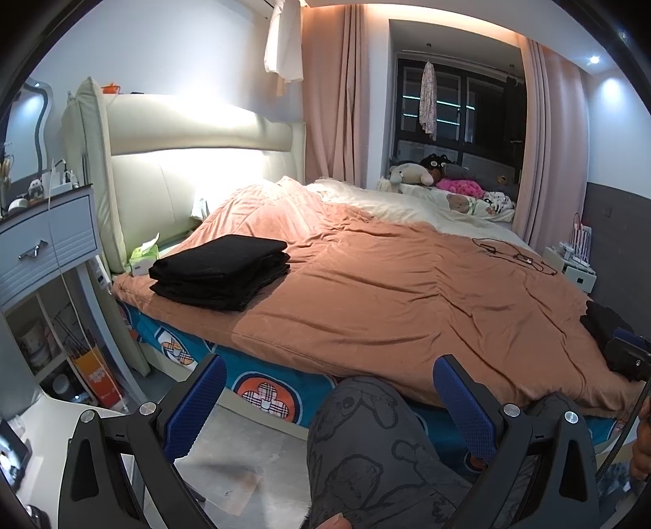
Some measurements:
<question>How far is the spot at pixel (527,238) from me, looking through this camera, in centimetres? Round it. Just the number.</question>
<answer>146</answer>
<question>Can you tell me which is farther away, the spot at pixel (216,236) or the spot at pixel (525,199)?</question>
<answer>spot at pixel (525,199)</answer>
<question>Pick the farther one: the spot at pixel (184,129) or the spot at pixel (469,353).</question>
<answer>spot at pixel (184,129)</answer>
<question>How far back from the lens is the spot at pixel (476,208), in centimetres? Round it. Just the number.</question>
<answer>163</answer>
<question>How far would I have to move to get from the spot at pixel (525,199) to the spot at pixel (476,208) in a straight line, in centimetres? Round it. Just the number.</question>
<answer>44</answer>
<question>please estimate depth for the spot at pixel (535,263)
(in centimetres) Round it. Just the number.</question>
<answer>84</answer>
